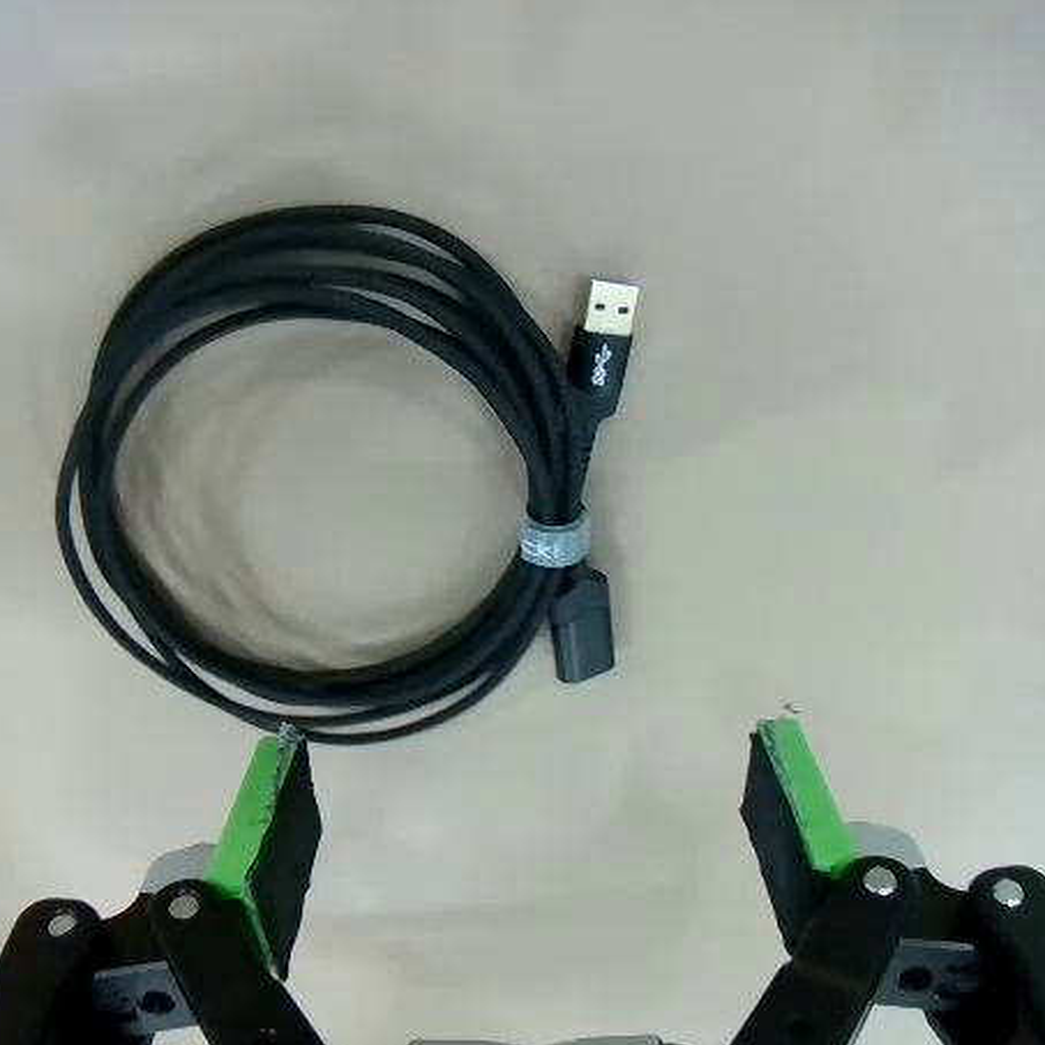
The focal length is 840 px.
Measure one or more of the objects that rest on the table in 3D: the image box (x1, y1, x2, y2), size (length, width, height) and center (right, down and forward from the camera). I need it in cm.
- coiled black USB cable: [55, 205, 637, 743], [17.0, 16.1, 2.0], [-6.0, -0.2, 22.2] cm

